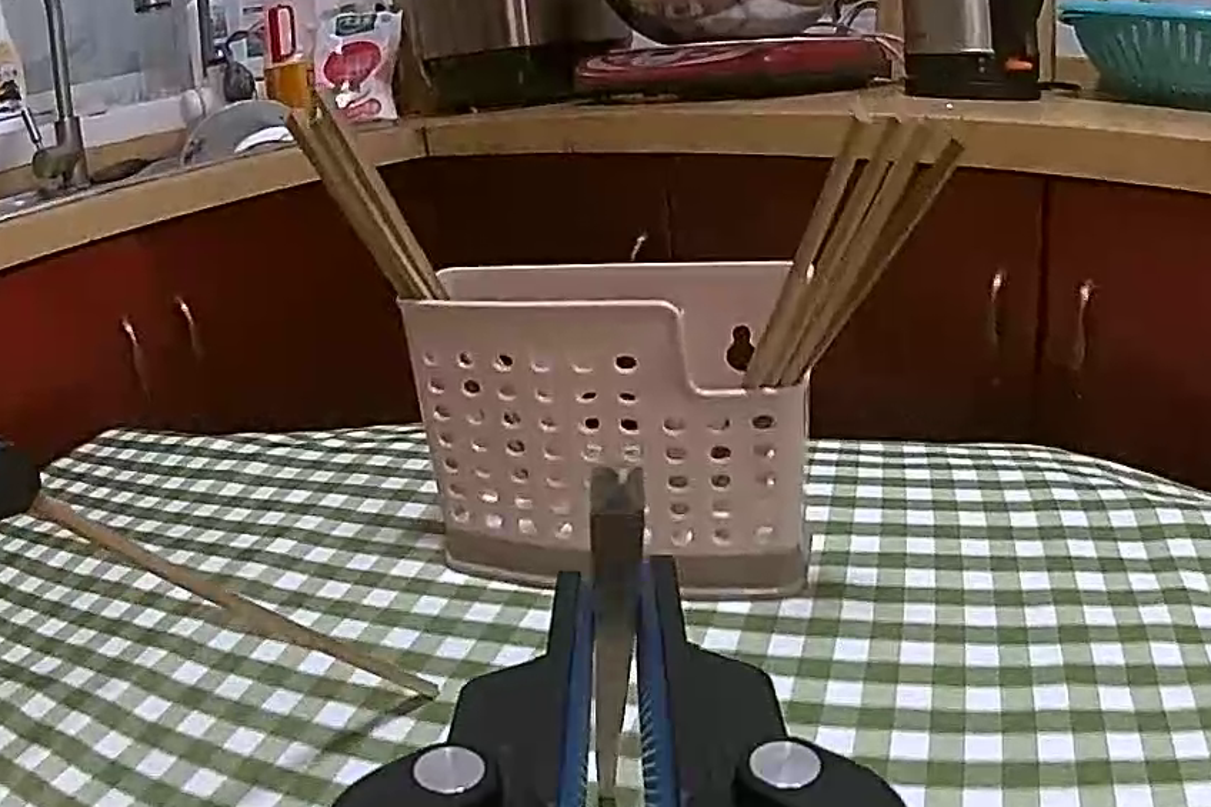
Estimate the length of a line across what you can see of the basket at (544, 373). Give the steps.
Real size ≈ 17.8 cm
Edges: (425, 431), (805, 428)
Size in pixels = √((805 - 425)² + (431 - 428)²) = 380 px
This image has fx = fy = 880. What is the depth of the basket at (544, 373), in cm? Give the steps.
Distance = focal length · real size / size in pixels = 880 · 17.8 / 380 = 41.2 cm
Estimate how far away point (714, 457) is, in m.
0.377
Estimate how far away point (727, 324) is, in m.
0.410
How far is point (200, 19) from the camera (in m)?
1.236
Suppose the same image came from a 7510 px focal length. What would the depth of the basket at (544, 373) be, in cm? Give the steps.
Distance = focal length · real size / size in pixels = 7510 · 17.8 / 380 = 351.8 cm
